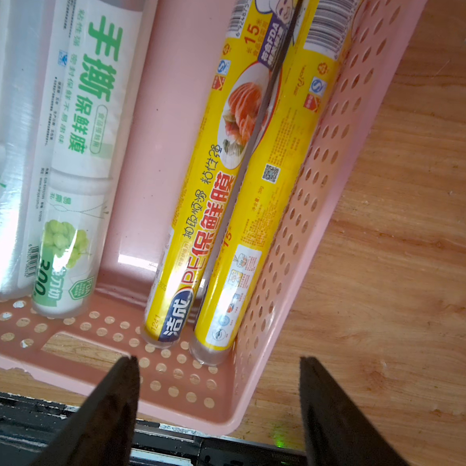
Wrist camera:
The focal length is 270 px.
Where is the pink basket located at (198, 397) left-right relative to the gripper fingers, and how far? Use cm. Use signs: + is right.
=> -2.2
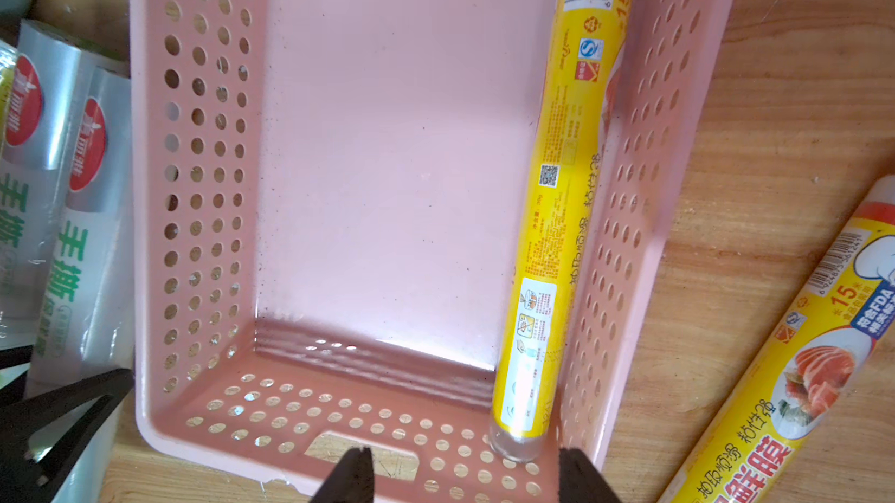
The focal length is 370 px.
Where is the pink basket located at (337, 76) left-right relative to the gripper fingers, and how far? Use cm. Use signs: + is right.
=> -9.3
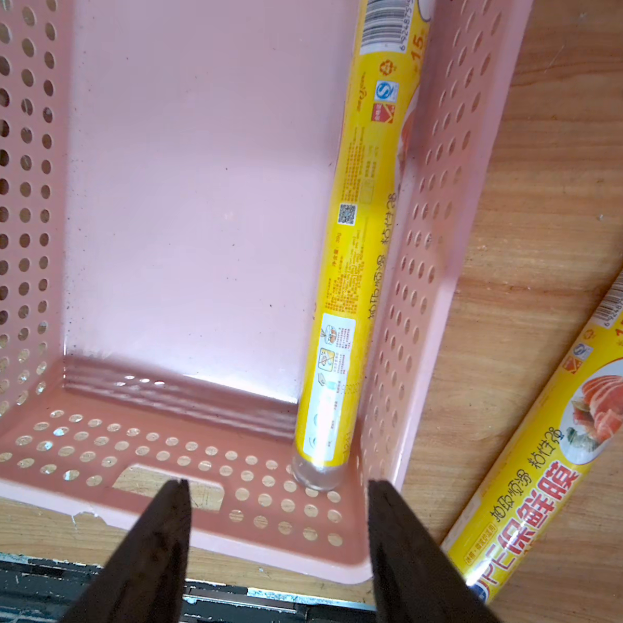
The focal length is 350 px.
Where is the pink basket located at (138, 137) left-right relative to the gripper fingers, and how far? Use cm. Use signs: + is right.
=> -10.4
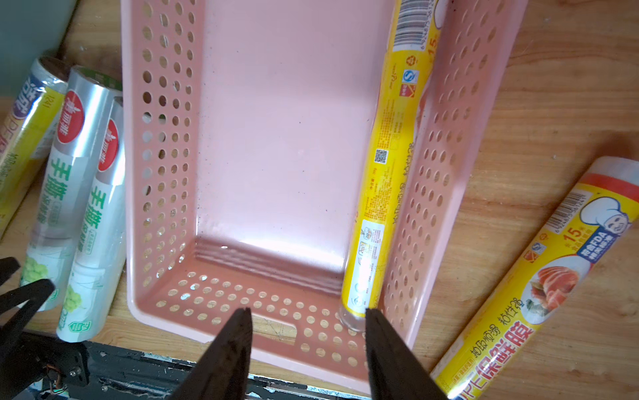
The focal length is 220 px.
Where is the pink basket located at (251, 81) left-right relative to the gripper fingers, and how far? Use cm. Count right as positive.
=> -6.7
